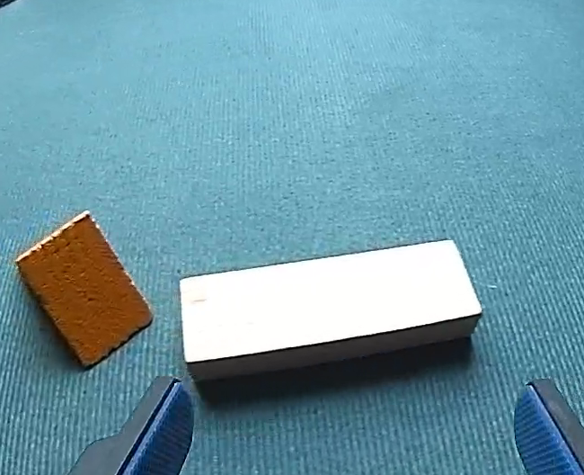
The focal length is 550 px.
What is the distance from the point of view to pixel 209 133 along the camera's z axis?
0.788 ft

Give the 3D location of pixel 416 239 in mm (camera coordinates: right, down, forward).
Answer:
(45, 1, 199)

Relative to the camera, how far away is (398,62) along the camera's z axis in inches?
10.83

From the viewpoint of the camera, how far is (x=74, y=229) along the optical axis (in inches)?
6.61

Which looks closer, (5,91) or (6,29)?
(5,91)

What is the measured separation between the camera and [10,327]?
0.587 ft

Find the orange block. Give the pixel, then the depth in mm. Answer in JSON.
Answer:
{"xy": [83, 289], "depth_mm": 168}

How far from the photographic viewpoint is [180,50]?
0.290 m

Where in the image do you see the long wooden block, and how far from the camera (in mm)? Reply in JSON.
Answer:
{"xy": [329, 310], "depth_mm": 163}

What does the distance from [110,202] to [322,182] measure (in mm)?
86

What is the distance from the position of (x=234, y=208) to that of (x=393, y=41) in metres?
0.147

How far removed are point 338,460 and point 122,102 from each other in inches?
7.75

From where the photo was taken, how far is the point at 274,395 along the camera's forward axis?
0.531ft

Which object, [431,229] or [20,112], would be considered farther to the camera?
[20,112]

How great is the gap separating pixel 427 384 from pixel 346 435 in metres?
0.030

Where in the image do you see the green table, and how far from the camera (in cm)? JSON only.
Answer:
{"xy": [349, 130], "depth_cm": 23.9}

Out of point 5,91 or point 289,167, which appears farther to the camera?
point 5,91

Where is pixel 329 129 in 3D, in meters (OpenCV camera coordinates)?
(0.016, -0.047, 0.240)

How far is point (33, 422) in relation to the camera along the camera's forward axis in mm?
156

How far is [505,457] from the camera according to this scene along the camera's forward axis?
14.5cm
